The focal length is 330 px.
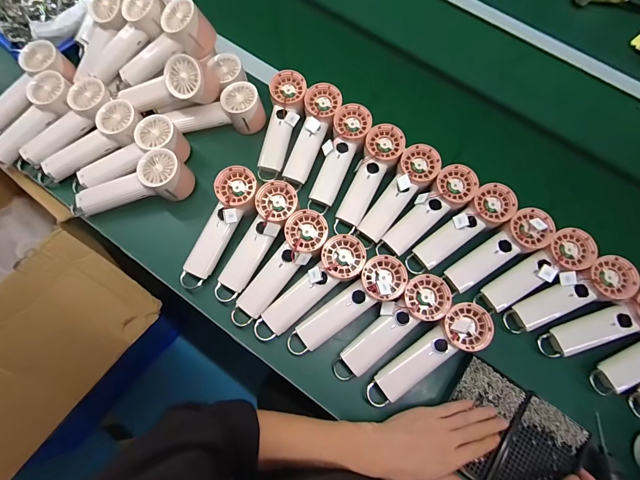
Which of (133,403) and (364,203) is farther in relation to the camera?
(133,403)

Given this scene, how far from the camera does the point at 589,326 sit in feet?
1.583

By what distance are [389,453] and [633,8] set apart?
1.125m

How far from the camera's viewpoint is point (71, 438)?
0.920m

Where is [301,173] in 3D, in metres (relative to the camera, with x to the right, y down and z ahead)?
(-0.031, -0.110, 0.544)

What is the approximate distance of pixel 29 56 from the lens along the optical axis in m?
0.560

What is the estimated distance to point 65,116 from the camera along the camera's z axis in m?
0.543

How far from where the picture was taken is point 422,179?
0.522 m

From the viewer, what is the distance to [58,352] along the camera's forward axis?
554 mm

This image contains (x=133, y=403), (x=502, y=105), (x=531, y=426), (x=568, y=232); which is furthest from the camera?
(x=133, y=403)

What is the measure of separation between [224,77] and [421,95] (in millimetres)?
401

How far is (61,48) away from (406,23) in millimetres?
832

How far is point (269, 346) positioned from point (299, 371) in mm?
55

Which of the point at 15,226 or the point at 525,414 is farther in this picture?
the point at 15,226

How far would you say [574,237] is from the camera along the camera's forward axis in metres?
0.497

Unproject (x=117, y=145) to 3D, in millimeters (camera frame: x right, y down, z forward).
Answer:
(-338, -157, 545)

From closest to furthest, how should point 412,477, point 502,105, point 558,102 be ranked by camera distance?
point 412,477 < point 502,105 < point 558,102

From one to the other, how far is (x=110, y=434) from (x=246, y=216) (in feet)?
3.191

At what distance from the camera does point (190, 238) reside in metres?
0.546

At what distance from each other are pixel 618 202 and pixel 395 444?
2.131 feet

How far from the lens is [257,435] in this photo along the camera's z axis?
37.3 centimetres

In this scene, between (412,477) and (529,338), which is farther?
(529,338)

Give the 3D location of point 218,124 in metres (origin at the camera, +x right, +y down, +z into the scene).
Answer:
(-0.176, -0.201, 0.568)
